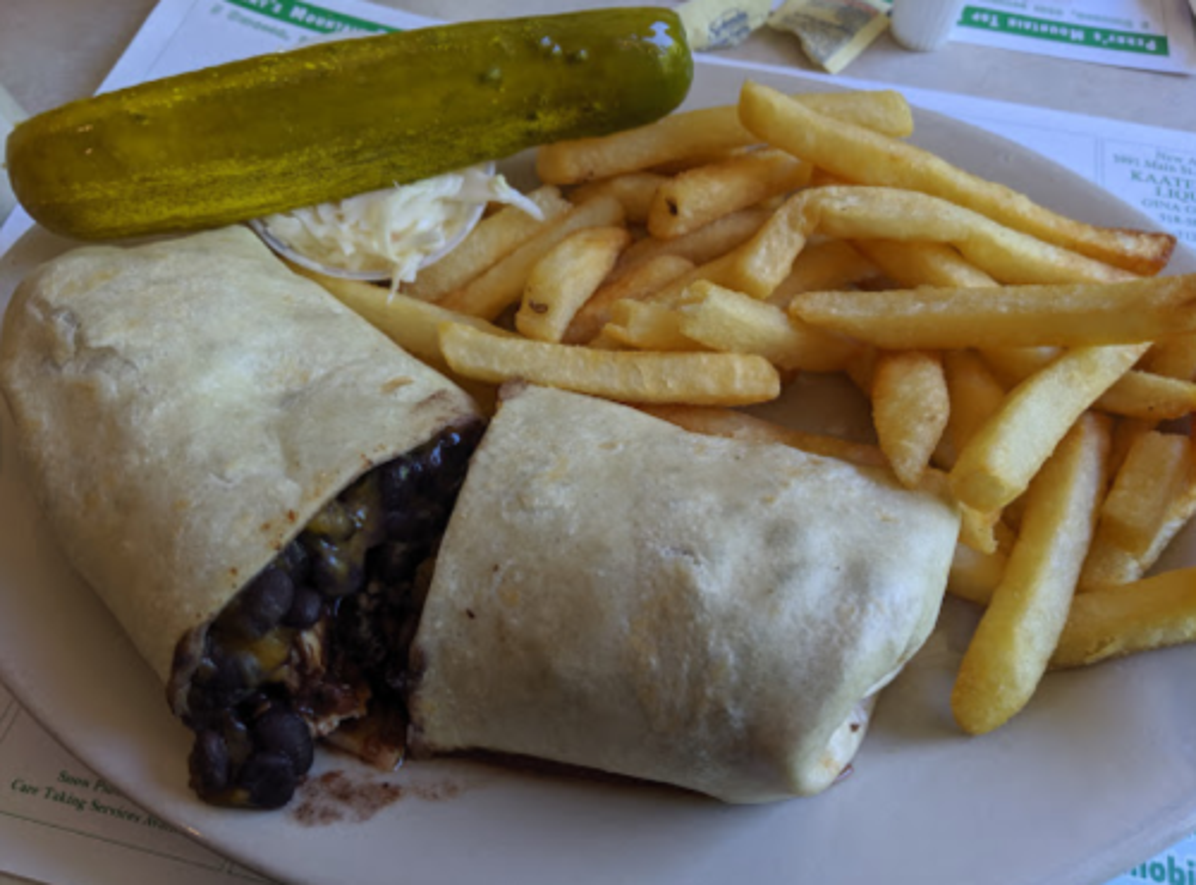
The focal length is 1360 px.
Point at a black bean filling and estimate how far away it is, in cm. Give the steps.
Location: (328, 611)
Edges: (204, 797), (458, 429)
Span in pixels = sqrt((458 - 204)^2 + (797 - 429)^2) = 447 px
True span: about 8.3 cm
Depth = focal length * true span / span in pixels = 1360 * 8.3 / 447 = 25.3 cm
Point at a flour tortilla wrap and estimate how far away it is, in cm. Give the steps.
Location: (668, 603)
Edges: (429, 594), (936, 608)
Span in pixels = sqrt((936 - 429)^2 + (608 - 594)^2) = 507 px
True span: about 9.2 cm
Depth = focal length * true span / span in pixels = 1360 * 9.2 / 507 = 24.7 cm
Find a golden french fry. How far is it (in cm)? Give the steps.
Location: (936, 178)
Edges: (740, 106), (1166, 264)
Span in pixels = sqrt((1166 - 740)^2 + (264 - 106)^2) = 454 px
True span: about 10.1 cm
Depth = focal length * true span / span in pixels = 1360 * 10.1 / 454 = 30.3 cm
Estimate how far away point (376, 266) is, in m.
0.326
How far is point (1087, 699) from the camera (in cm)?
26.9
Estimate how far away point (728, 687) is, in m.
0.240
